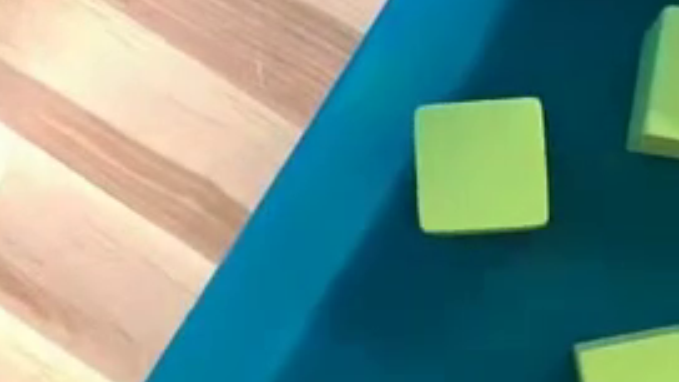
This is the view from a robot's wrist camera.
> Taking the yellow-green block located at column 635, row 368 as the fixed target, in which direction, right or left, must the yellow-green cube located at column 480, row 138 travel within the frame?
right
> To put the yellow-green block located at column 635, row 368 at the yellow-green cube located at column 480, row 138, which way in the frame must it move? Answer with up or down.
up
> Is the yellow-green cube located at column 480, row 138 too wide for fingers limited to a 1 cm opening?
yes
